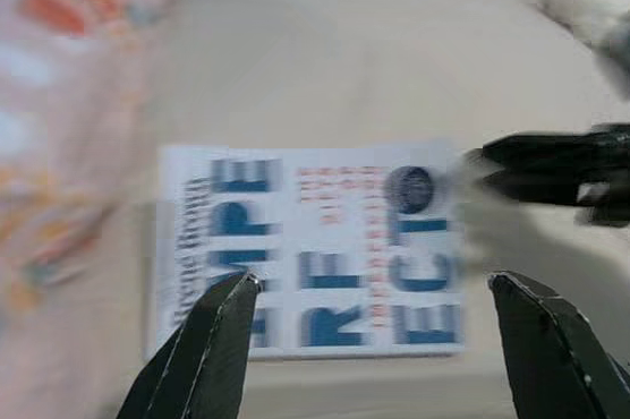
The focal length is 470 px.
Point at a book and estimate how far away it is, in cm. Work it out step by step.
Position in the image: (316, 245)
Endpoints: (156, 254), (458, 248)
Span in pixels = sqrt((458 - 156)^2 + (254 - 248)^2) = 302 px
Real span: about 20.3 cm
Distance from the camera = focal length * real span / span in pixels = 470 * 20.3 / 302 = 31.6 cm
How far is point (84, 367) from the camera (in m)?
0.262
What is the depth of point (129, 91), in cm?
43.4
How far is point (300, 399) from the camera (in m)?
0.286
